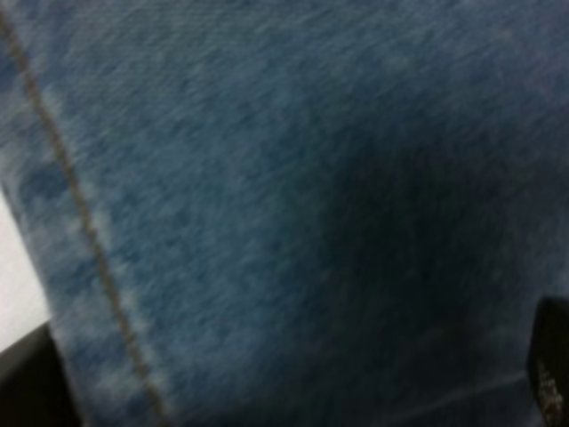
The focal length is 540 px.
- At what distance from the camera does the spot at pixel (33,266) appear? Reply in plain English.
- Maybe 4.3 in.
